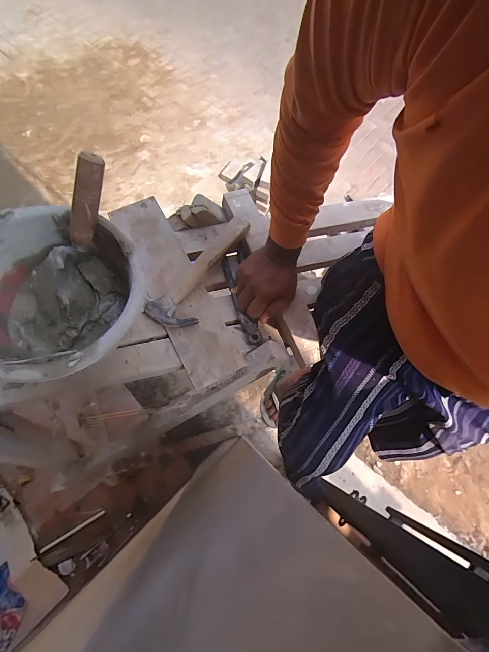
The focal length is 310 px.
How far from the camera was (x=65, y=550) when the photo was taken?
159.1cm

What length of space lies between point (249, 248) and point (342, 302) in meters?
0.21

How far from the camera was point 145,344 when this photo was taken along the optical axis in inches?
21.71

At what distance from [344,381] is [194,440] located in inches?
27.81

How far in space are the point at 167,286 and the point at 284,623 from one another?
0.52m

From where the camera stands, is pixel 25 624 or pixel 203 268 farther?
pixel 25 624

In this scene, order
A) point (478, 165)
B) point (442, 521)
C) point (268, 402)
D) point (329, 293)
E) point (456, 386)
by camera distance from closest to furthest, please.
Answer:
point (478, 165) → point (456, 386) → point (329, 293) → point (268, 402) → point (442, 521)

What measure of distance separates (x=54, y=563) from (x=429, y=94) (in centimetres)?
220.7

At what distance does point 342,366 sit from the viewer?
0.52m

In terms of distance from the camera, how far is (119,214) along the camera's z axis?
0.62 m

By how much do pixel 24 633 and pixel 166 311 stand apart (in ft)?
6.59

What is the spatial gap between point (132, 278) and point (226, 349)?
211mm

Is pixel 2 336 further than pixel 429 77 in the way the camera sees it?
Yes

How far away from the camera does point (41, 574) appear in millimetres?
1540

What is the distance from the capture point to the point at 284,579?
0.491ft

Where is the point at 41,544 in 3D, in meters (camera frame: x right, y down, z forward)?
(-1.048, 1.119, 1.575)

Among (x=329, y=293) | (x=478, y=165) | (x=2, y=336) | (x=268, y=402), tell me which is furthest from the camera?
(x=268, y=402)

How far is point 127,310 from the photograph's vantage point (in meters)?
0.41

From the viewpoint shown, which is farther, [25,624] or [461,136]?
[25,624]

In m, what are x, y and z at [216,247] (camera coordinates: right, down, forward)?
(-0.053, -0.146, 0.574)

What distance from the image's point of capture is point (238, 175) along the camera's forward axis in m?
2.62

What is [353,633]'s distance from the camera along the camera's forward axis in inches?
3.80

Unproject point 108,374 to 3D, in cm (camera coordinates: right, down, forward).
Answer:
(-22.9, 8.0, 51.8)
